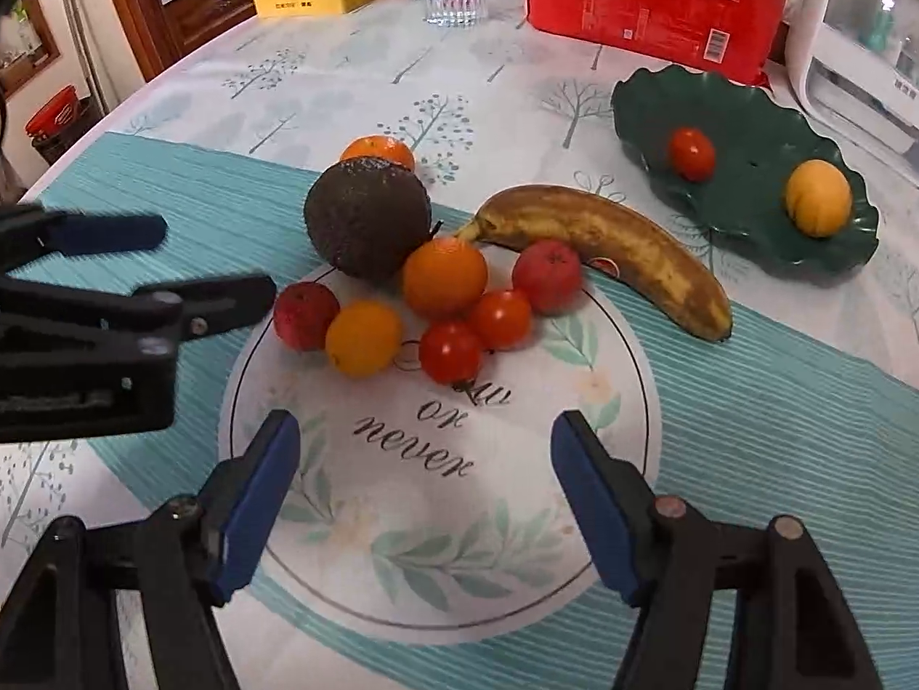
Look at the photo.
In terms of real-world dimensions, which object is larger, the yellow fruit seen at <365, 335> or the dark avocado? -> the dark avocado
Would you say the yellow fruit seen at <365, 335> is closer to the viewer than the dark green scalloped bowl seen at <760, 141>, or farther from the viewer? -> closer
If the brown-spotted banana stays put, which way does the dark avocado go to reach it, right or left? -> right
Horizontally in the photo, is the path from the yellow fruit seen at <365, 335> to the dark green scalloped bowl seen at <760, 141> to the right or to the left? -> right
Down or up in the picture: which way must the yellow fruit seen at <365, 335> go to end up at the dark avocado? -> up
